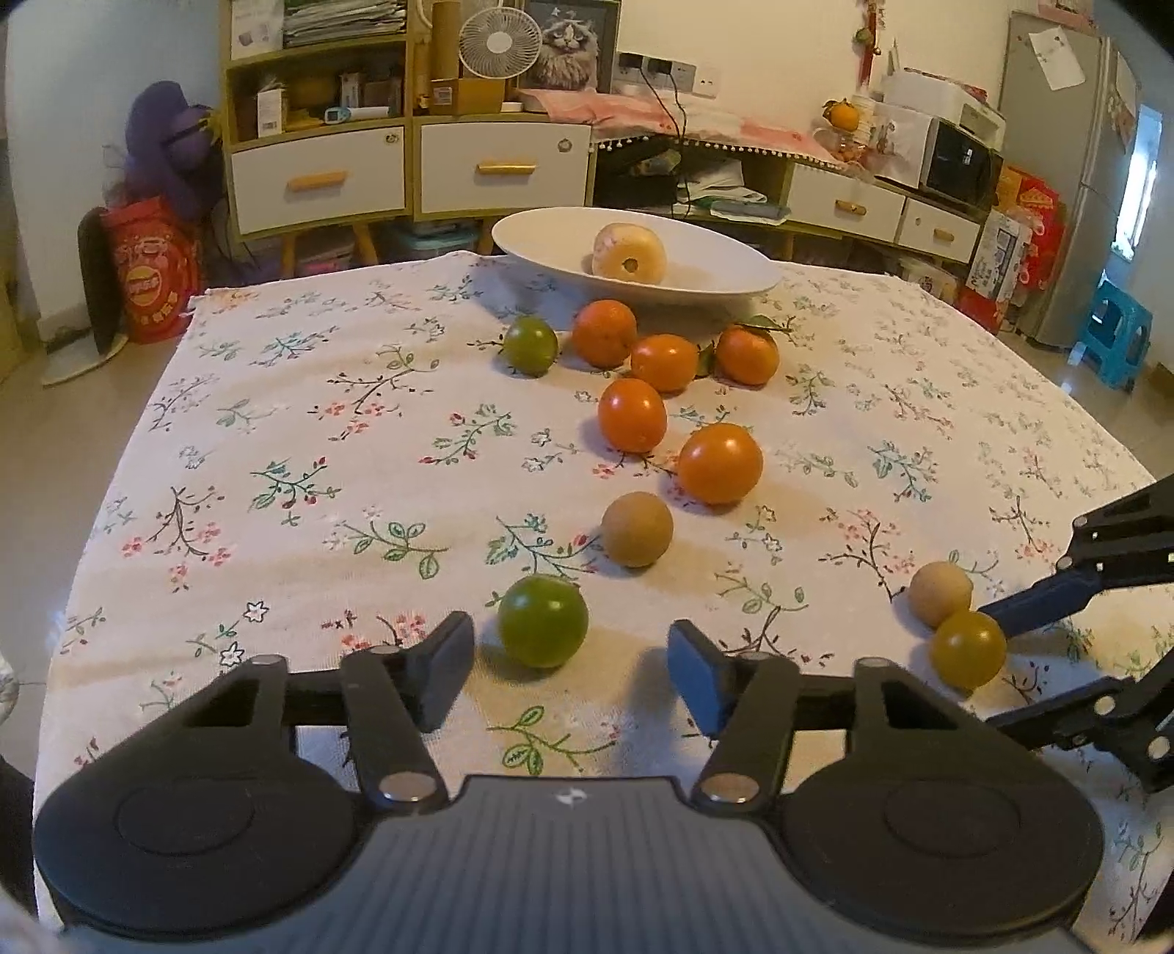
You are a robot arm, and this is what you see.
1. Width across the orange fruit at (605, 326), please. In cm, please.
I'd put it at 3.5 cm.
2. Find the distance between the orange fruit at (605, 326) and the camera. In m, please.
Close to 0.284 m.
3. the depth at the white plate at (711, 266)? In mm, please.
Approximately 399 mm.
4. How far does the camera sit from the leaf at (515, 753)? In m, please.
I'd estimate 0.137 m.
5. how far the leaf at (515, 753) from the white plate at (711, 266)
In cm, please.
I'd say 38.7 cm.
